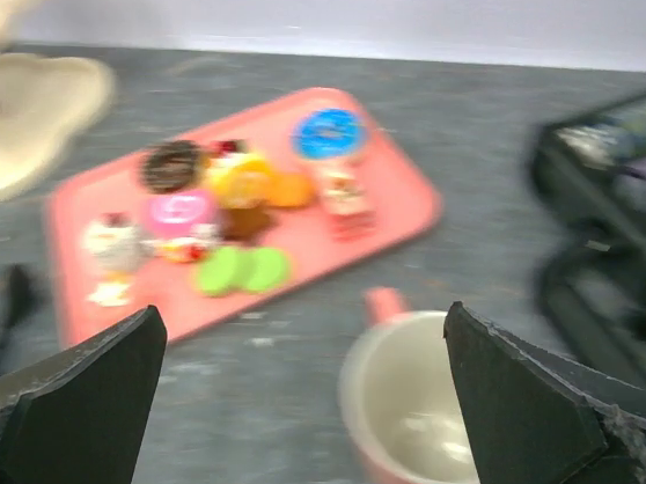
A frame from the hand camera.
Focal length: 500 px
Input: For someone facing the camera, would it be right to tell them the small brown pastry seen at x=173, y=165 is on their right compared to the blue donut?
Output: Yes
Input: False or true: from the camera, it is false that the small brown pastry seen at x=173, y=165 is left of the blue donut?
Output: False
Input: If the pink tray seen at x=104, y=190 were slid straight up to the top edge of the photo, would it still be in the left half?
Output: Yes
Input: To keep a napkin apart from the pink swirl pastry seen at x=173, y=213, which side of the photo, right or left, should it be placed on?
Output: Right
